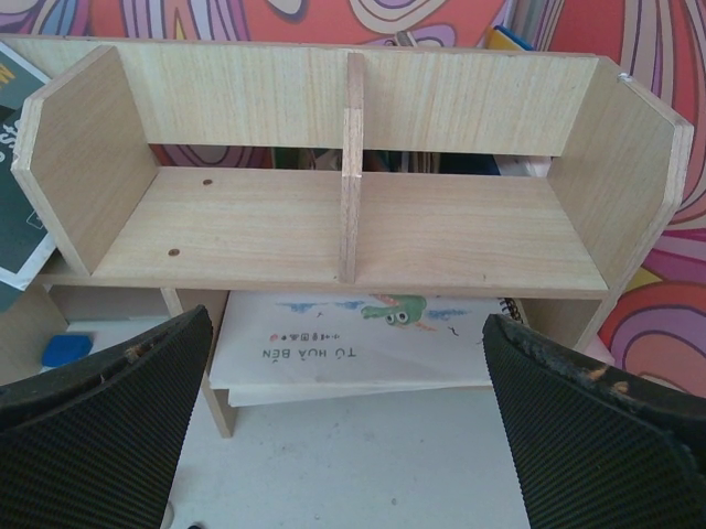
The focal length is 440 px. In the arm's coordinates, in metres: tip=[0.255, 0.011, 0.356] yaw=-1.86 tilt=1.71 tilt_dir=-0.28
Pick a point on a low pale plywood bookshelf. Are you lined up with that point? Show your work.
Low pale plywood bookshelf: pixel (559, 241)
Spot straight below the gripper: (344, 457)
Offset right in the picture ≈ 0.166 m
Offset up in the picture ≈ 0.171 m
Picture right, in the arm's axes = (cos(yaw), sin(yaw)) = (cos(-1.86), sin(-1.86)) = (-0.285, -0.958)
Picture up, in the arm's axes = (-sin(yaw), cos(yaw)) = (0.958, -0.285)
Move = offset right * picture right + offset up * picture up = 0.166 * (-0.285, -0.958) + 0.171 * (0.958, -0.285) = (0.117, -0.208) m
Goal = tip + move = (0.255, 0.011) + (0.117, -0.208) = (0.372, -0.197) m
Length of the move = sqrt(0.117^2 + (-0.208)^2) = 0.239 m
Lined up (within 0.02 m)? 0.239 >= 0.02, so no
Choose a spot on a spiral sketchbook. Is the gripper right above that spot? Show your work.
Spiral sketchbook: pixel (288, 347)
Spot straight below the gripper: (344, 457)
Offset right in the picture ≈ -0.054 m
Offset up in the picture ≈ 0.149 m
Picture right, in the arm's axes = (cos(yaw), sin(yaw)) = (cos(-1.86), sin(-1.86)) = (-0.285, -0.958)
Picture up, in the arm's axes = (-sin(yaw), cos(yaw)) = (0.958, -0.285)
Move = offset right * picture right + offset up * picture up = -0.054 * (-0.285, -0.958) + 0.149 * (0.958, -0.285) = (0.158, 0.009) m
Goal = tip + move = (0.255, 0.011) + (0.158, 0.009) = (0.413, 0.020) m
Length of the move = sqrt(0.158^2 + 0.009^2) = 0.158 m
Lined up (within 0.02 m)? 0.158 >= 0.02, so no
